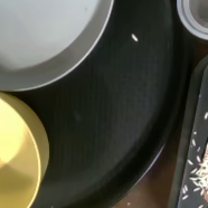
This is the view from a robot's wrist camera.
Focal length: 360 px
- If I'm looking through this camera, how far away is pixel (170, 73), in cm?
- 30 centimetres
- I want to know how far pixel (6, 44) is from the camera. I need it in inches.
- 13 inches
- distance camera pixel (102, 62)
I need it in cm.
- 31 centimetres
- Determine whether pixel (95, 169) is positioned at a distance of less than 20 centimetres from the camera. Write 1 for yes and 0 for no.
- 0
